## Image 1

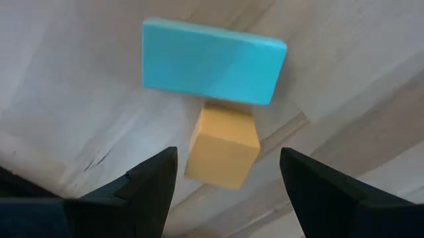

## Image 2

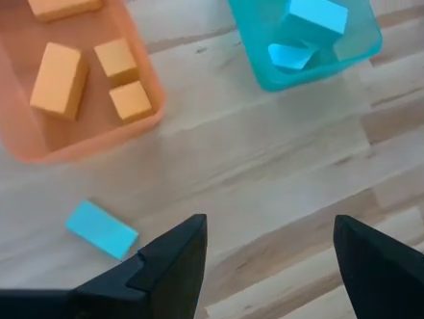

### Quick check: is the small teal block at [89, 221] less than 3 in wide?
Yep

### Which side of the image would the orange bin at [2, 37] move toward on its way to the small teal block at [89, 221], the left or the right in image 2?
Right

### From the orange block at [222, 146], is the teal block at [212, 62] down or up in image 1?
Up

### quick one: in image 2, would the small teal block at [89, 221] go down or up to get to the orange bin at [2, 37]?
Up

